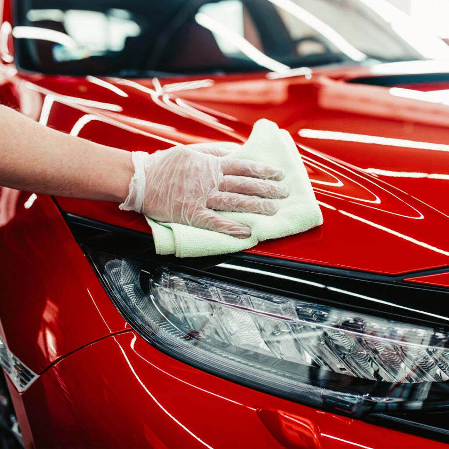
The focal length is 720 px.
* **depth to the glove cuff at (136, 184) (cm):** 87.1
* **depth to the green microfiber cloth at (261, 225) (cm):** 82.0
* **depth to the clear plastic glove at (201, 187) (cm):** 89.2
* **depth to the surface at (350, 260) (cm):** 77.1
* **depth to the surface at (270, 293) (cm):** 79.6
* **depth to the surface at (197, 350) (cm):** 80.7
